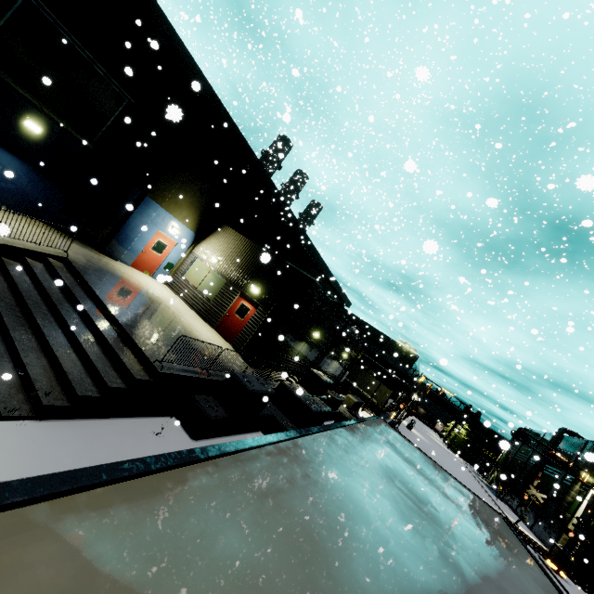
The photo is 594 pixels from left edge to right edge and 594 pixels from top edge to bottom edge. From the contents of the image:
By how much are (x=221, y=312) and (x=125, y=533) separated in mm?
15300

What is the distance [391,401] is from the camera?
2090 inches

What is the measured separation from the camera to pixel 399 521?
2051 millimetres

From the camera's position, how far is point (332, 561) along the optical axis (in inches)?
47.3

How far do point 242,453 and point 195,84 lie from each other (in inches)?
192

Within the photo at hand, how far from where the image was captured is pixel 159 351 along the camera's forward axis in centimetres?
845

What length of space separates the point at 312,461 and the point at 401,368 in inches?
1911

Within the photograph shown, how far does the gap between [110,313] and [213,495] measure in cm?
918

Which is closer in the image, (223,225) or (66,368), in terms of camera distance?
(66,368)

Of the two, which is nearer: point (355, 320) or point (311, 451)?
point (311, 451)

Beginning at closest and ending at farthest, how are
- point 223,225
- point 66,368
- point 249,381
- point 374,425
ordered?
1. point 374,425
2. point 66,368
3. point 249,381
4. point 223,225

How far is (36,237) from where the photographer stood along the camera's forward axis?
10656mm

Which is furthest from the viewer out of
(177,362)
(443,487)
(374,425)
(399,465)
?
(177,362)

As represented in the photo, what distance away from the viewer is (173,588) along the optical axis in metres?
0.72

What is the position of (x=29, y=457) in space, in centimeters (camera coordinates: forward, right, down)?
(489, -441, 264)

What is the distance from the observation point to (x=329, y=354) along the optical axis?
69.8 feet

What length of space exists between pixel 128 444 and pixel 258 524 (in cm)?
698

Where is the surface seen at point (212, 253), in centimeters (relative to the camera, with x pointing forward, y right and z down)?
(1727, -494, -251)

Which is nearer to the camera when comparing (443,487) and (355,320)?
(443,487)

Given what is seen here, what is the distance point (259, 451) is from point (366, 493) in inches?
39.7

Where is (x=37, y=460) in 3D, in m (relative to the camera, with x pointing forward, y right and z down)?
(4.93, -4.31, 2.72)

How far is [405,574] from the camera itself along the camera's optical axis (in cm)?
148

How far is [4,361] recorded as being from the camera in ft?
20.3
